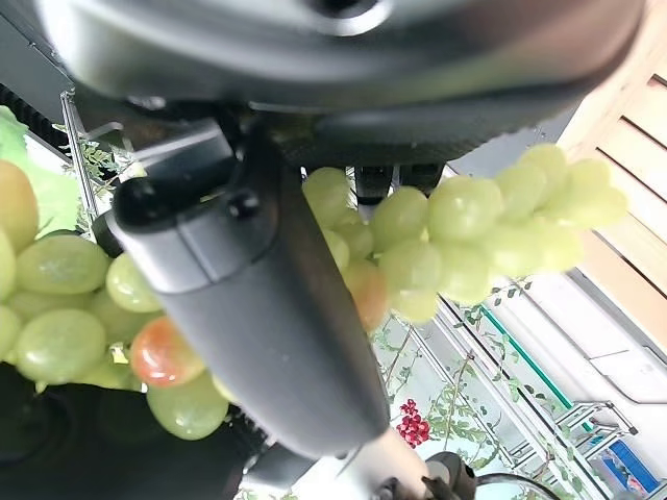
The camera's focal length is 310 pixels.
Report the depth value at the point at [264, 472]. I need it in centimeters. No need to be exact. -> 14cm.
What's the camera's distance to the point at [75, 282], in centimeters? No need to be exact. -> It's 10cm away.
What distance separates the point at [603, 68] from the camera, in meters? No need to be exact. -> Estimated at 0.05m.
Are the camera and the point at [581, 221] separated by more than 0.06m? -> yes
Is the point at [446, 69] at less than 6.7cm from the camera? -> yes
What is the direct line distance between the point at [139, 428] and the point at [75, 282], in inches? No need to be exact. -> Roughly 2in in a straight line.
